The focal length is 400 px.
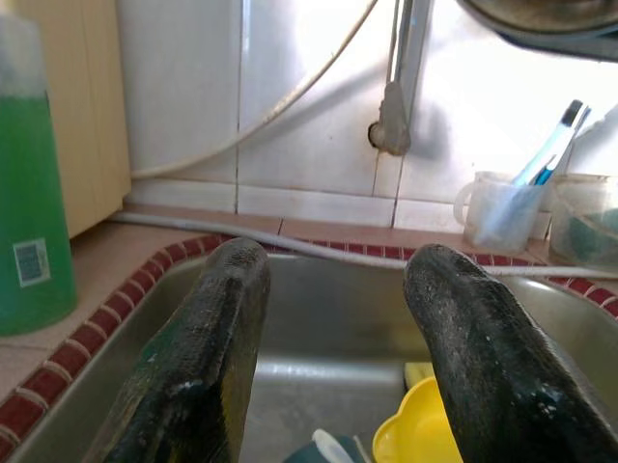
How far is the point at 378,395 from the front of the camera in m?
0.42

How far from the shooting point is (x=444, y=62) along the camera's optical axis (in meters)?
0.42

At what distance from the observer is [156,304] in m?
0.32

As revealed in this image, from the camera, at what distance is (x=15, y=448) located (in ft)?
0.57

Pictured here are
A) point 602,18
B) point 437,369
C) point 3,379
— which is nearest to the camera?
point 437,369

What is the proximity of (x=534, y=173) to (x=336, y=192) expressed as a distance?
21.2 centimetres

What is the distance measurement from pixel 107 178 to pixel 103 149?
0.03 meters

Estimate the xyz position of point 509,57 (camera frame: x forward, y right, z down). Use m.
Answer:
(0.417, 0.214, -0.186)

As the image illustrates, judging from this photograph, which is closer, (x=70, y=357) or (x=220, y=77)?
(x=70, y=357)

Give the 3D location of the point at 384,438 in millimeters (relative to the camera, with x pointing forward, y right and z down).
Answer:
(309, 59, 168)

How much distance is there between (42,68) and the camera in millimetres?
214

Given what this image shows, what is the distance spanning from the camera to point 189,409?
0.179 ft

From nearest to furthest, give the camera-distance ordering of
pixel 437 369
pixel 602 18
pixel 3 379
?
pixel 437 369 → pixel 3 379 → pixel 602 18

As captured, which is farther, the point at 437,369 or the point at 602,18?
the point at 602,18

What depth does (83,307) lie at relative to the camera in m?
0.27

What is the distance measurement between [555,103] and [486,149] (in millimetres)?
87

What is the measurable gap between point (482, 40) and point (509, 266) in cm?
24.1

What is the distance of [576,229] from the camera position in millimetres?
378

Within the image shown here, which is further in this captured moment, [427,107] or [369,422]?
[427,107]

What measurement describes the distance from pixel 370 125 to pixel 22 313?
36.1cm

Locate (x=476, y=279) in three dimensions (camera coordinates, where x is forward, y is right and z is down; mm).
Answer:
(79, 34, 10)

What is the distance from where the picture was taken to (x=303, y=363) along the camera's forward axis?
432mm

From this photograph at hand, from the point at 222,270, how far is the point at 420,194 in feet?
1.38
